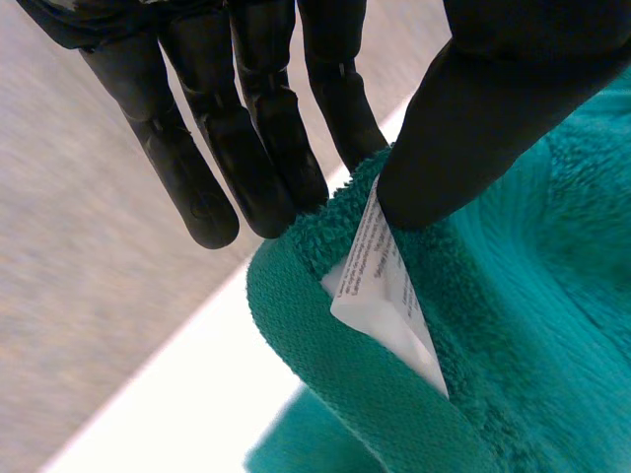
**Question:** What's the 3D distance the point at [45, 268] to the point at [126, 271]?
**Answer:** Around 98 millimeters, point to point.

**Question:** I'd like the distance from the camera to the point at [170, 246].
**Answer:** It's about 593 millimeters away.

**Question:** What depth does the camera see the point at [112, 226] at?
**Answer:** The point at [112, 226] sits about 549 millimeters away.

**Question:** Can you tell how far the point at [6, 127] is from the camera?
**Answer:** Estimated at 481 millimeters.

